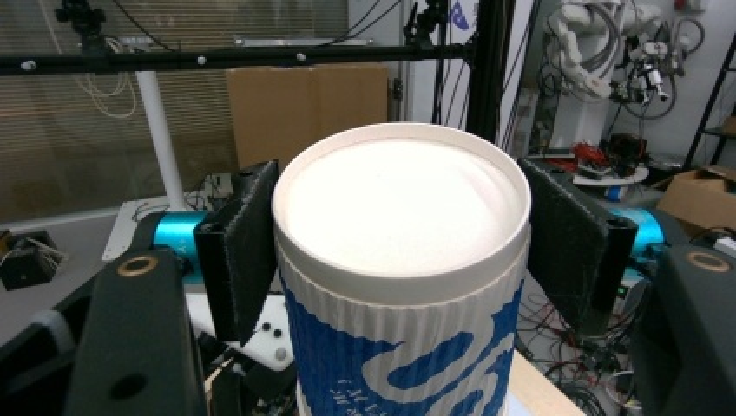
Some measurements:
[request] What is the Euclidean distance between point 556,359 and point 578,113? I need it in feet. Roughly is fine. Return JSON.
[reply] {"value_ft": 6}
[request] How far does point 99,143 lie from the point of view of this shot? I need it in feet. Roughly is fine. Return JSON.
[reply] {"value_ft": 7}
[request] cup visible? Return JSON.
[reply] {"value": true}
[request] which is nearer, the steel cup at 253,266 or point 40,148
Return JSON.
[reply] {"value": null}
